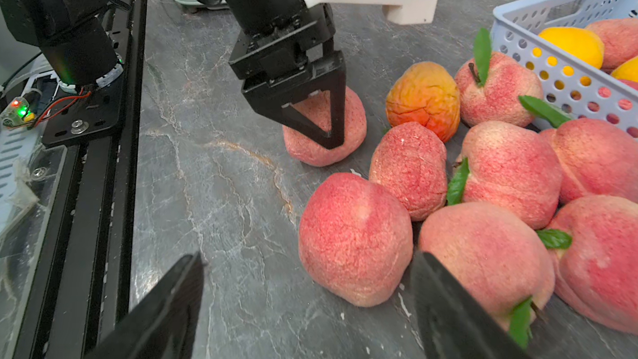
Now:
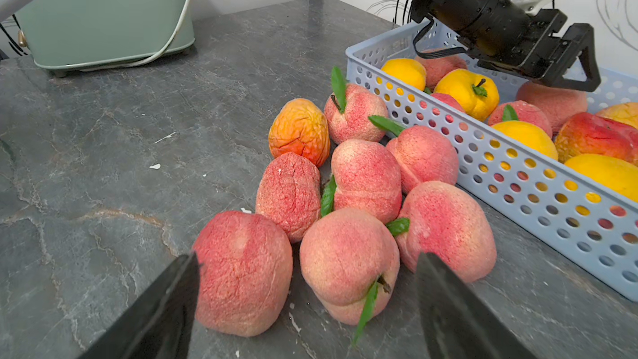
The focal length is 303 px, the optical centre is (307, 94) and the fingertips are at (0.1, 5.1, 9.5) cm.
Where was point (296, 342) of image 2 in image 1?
[405, 326]
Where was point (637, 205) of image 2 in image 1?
out of view
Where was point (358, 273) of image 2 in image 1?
[505, 288]
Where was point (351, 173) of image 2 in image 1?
[496, 163]
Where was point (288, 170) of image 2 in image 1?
[412, 142]
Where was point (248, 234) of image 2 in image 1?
[371, 205]
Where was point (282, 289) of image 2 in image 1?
[400, 272]
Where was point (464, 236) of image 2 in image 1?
out of view
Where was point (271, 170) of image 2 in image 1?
[392, 138]
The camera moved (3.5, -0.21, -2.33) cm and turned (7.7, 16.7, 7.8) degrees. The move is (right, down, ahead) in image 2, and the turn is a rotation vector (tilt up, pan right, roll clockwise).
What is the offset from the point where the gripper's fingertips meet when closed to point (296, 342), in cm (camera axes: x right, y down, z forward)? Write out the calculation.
In image 1: (405, 326)
Lens distortion: small
Without the rotation = (405, 326) rotated by (-7.7, -16.7, -7.8) degrees = (354, 368)
Parallax in x = 354 - 296 = 58 px
Pixels from centre = 354 - 307 = 47 px
Depth = (focal length * move right - pixels from centre * move ahead) / parallax = (303 * 3.5 - 47 * (-2.33)) / 58 = (1060.5 - (-109.51)) / 58 = 1170.01 / 58 = 20.2 cm
Right of the camera ≈ -0.7 cm
Down from the camera ≈ 15.5 cm
From the fingertips = (right, down, depth) - fingertips = (-0.7, 15.5, 20.2) - (0.1, 5.1, 9.5) = (-0.8, 10.4, 10.7) cm
Would the fingertips close on that exact spot? no
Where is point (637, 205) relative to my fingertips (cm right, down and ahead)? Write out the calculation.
In image 1: out of view, so can't triangulate
Estimated depth ≈ 21.6 cm
Right of the camera ≈ 23.7 cm
Down from the camera ≈ 7.4 cm
From the fingertips = (right, down, depth) - fingertips = (23.7, 7.4, 21.6) - (0.1, 5.1, 9.5) = (23.6, 2.3, 12.1) cm
Would the fingertips close on that exact spot? no
